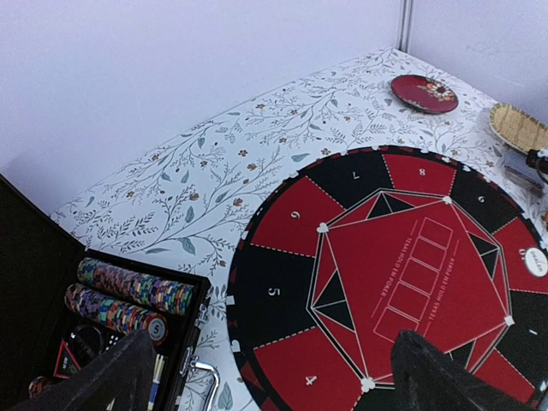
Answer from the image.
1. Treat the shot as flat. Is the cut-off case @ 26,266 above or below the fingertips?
above
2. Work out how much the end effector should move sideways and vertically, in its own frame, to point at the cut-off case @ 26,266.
left 0.326 metres and down 0.113 metres
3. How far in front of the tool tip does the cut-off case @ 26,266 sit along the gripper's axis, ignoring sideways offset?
0.157 metres
